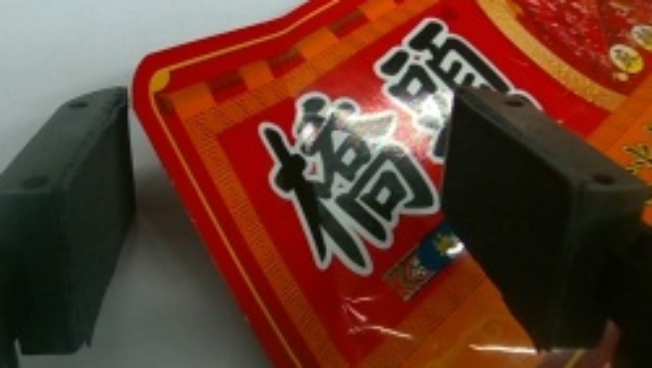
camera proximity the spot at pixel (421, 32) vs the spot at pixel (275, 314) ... spot at pixel (275, 314)
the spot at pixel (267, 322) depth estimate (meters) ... 0.093
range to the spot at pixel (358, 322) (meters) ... 0.102
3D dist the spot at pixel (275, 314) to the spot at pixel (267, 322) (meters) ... 0.002
